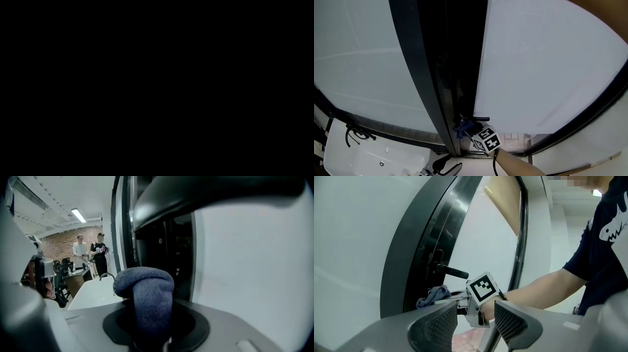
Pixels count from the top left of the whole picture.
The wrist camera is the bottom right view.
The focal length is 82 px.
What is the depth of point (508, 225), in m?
0.611
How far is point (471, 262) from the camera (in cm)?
38.9
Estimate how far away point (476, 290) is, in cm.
20.7
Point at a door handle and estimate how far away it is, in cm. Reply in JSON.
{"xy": [452, 272], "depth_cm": 25.6}
